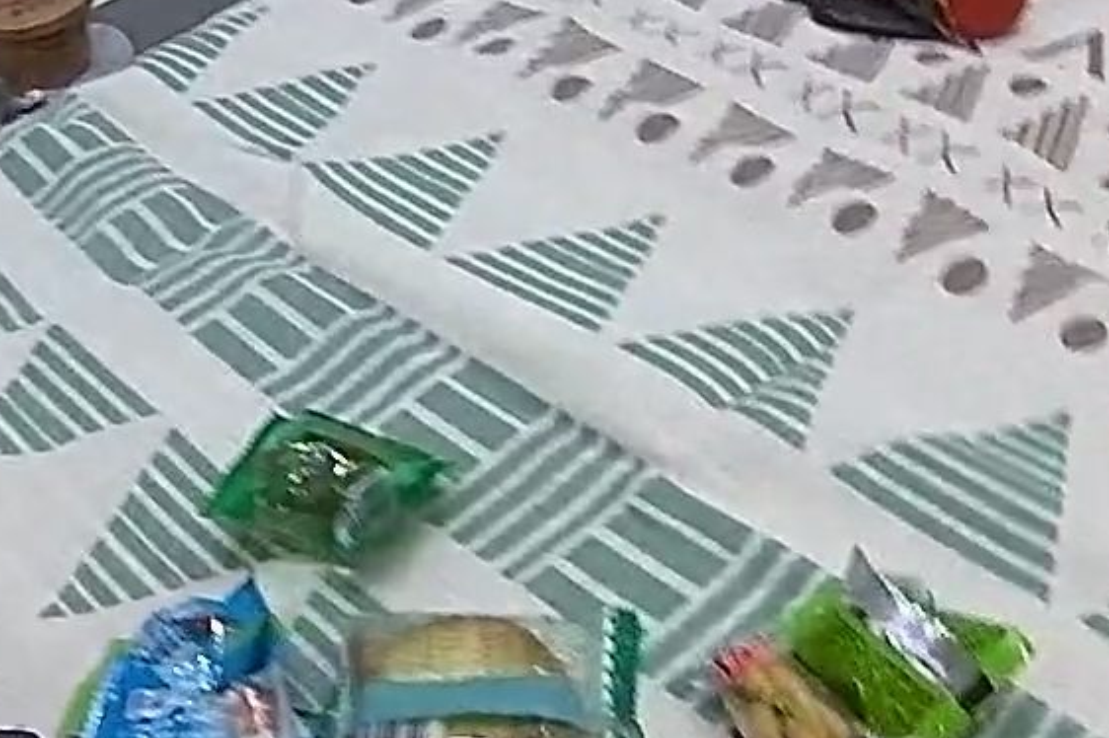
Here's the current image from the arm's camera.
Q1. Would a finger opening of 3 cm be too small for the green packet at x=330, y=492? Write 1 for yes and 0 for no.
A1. 1

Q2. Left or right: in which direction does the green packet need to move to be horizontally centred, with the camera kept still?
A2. Right.

